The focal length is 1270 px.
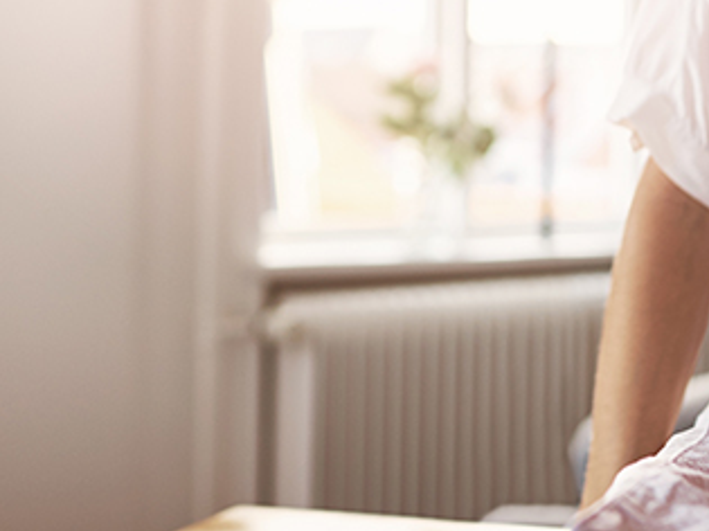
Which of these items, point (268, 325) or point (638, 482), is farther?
point (268, 325)

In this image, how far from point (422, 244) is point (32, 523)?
112cm

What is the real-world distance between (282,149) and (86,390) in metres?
0.80

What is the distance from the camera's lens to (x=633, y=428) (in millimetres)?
1124

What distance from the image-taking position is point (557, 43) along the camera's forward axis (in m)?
3.50

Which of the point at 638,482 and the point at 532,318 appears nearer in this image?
the point at 638,482

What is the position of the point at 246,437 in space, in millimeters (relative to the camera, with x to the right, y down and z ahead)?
(-240, 393, 3012)

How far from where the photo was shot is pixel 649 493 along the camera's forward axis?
75 cm

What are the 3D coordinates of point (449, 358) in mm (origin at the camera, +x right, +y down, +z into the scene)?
(229, 222, 3047)

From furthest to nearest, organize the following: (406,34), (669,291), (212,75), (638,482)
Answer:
(406,34)
(212,75)
(669,291)
(638,482)

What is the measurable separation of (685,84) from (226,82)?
186cm

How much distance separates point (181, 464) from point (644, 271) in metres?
2.05

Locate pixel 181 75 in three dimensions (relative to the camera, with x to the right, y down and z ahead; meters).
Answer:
(-0.38, -0.43, 2.91)

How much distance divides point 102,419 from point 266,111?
811 millimetres

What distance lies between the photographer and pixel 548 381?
10.4 feet

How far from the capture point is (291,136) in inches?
132

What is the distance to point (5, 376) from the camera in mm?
2894

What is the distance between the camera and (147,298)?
2.99 metres

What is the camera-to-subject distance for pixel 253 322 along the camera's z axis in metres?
2.95

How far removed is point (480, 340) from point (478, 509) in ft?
1.43

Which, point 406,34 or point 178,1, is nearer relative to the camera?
point 178,1

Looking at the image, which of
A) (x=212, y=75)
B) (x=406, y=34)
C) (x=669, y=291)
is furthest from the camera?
(x=406, y=34)

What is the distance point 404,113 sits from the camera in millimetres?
3221
